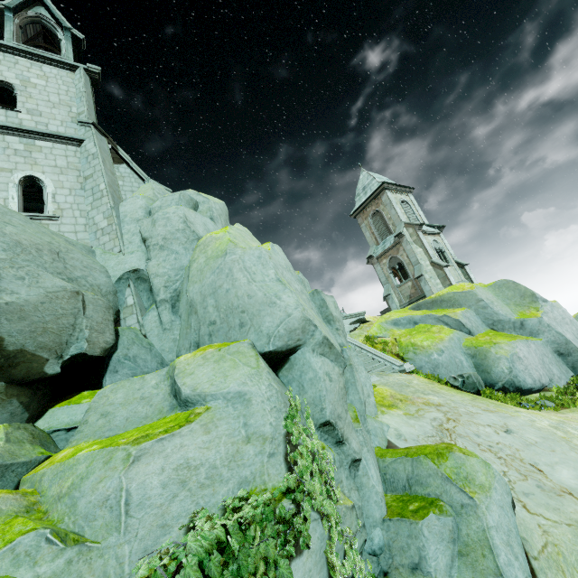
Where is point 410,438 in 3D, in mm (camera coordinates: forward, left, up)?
(8406, -3533, -4348)

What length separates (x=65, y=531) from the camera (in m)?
3.18

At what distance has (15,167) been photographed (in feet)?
36.1

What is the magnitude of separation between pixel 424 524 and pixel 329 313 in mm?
5123

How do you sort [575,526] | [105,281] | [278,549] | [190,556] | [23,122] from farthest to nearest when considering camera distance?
1. [23,122]
2. [105,281]
3. [575,526]
4. [278,549]
5. [190,556]

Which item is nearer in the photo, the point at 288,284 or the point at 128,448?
the point at 128,448

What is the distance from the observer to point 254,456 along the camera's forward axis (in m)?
4.35

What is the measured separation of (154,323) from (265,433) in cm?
660

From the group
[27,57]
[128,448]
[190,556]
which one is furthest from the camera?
[27,57]

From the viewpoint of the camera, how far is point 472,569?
560cm

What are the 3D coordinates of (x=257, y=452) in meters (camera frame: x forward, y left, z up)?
(4.39, 0.47, -2.48)

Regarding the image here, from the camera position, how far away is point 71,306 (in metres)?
6.68

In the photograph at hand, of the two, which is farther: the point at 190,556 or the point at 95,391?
the point at 95,391

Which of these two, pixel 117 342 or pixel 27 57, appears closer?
pixel 117 342

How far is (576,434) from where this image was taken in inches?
350

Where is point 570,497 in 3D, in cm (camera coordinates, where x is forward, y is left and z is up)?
(647, -630, -466)

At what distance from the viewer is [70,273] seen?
27.1 feet

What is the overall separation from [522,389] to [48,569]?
18.3 meters

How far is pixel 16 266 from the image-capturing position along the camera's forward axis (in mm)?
5770

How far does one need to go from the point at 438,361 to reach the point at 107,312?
1538 centimetres

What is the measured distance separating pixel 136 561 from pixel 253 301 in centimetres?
439

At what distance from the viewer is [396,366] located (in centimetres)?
1438

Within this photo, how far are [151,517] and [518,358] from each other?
59.3ft
